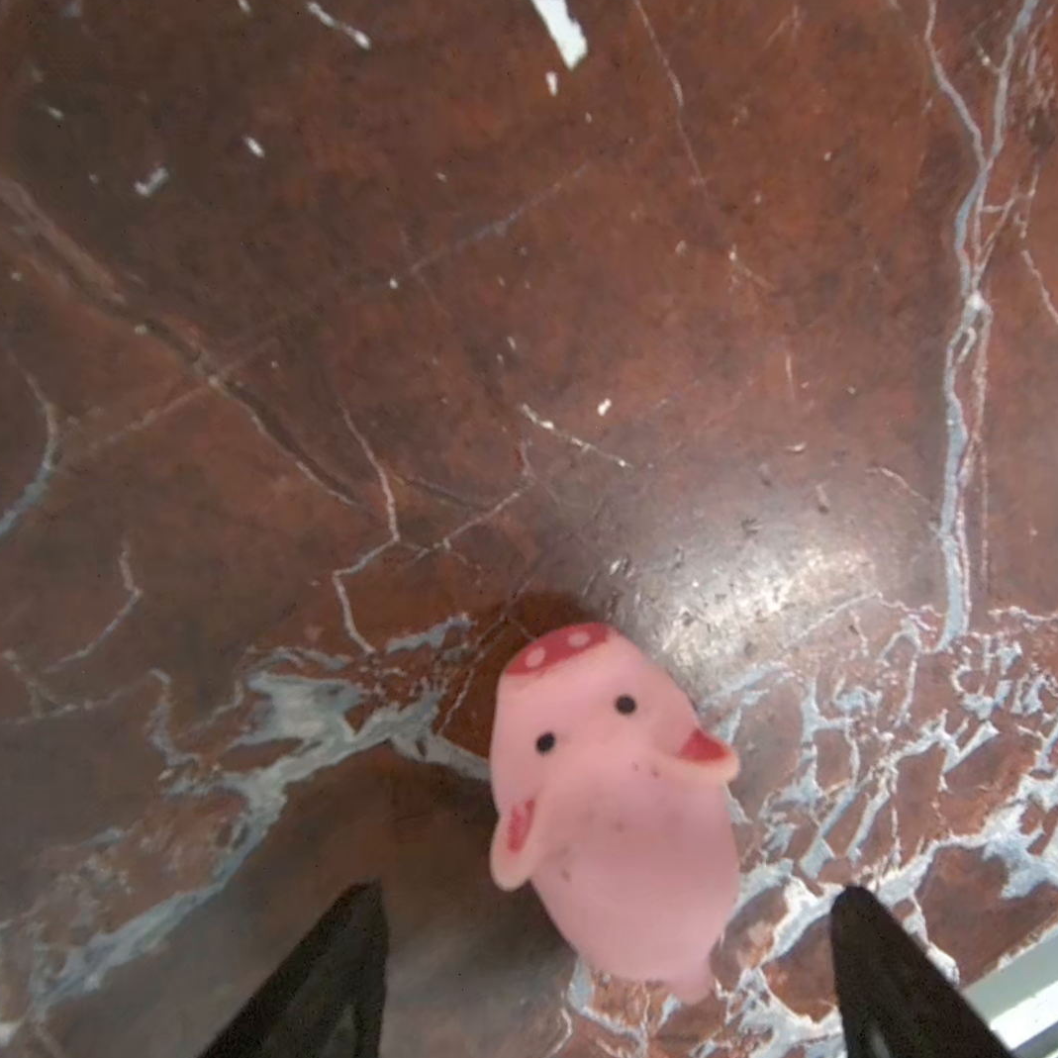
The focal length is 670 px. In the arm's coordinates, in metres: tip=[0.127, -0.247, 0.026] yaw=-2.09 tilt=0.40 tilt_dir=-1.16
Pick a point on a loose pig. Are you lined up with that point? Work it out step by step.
Loose pig: pixel (611, 811)
Where the gripper would land: (610, 933)
Error right in the picture ~ -0.002 m
Error up in the picture ~ 0.021 m
Picture right, in the arm's axes = (cos(yaw), sin(yaw)) = (cos(-2.09), sin(-2.09)) = (-0.496, -0.868)
Picture up, in the arm's axes = (-sin(yaw), cos(yaw)) = (0.868, -0.496)
Move = error right * picture right + error up * picture up = -0.002 * (-0.496, -0.868) + 0.021 * (0.868, -0.496) = (0.019, -0.009) m
New position = tip + move = (0.127, -0.247) + (0.019, -0.009) = (0.146, -0.256) m
Distance to move = sqrt(0.019**2 + (-0.009)**2) = 0.021 m
Lined up (within 0.02 m)? 0.021 >= 0.02, so no
